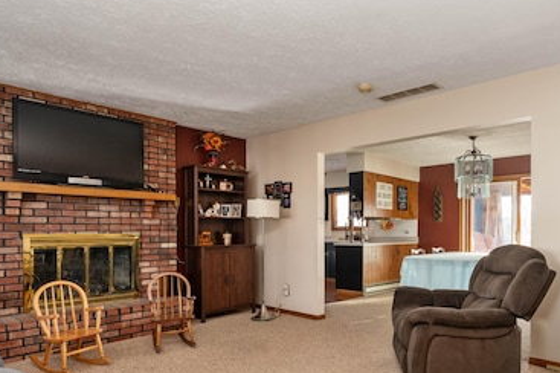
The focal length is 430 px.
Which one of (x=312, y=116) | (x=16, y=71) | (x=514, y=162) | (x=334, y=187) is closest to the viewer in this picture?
(x=16, y=71)

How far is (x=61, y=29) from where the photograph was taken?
10.2 ft

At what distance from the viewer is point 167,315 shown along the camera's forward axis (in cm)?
417

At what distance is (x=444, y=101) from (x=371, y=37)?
139cm

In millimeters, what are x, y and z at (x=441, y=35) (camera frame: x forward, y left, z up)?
(2823, -1096, 999)

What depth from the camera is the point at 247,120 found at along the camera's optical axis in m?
5.21

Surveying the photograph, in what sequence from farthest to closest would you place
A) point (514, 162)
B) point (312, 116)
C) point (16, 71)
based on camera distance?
point (514, 162) → point (312, 116) → point (16, 71)

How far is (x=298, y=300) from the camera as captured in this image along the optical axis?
5.34 meters

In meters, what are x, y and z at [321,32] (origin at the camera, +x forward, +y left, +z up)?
(2.90, -0.30, 0.99)

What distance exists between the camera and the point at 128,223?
4.98 meters

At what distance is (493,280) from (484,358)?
2.54ft

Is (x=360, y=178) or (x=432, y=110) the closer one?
(x=432, y=110)

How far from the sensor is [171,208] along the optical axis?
530 centimetres

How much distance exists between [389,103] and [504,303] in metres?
2.39

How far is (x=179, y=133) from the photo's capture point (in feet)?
18.6

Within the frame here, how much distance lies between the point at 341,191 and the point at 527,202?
11.2 ft

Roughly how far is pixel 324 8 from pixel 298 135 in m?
2.96

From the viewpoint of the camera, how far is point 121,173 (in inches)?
190

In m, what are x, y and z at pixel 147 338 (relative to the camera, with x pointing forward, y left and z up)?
(4.53, 1.33, -1.59)

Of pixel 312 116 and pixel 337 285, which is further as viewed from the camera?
pixel 337 285

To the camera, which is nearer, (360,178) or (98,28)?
(98,28)

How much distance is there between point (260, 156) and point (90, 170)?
7.08 ft

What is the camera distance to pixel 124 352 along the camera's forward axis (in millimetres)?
4015
